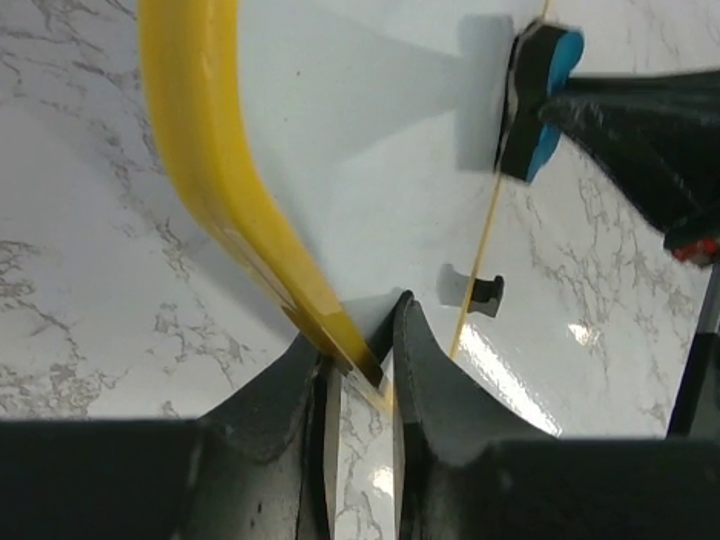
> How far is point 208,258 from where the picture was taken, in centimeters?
24.6 cm
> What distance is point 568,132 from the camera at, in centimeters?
26.4 cm
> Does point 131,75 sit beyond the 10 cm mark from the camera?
yes
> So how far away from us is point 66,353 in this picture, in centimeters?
21.1 cm
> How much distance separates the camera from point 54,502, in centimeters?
3.2 cm
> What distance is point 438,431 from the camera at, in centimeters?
7.9 cm
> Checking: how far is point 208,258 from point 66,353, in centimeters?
6.3 cm
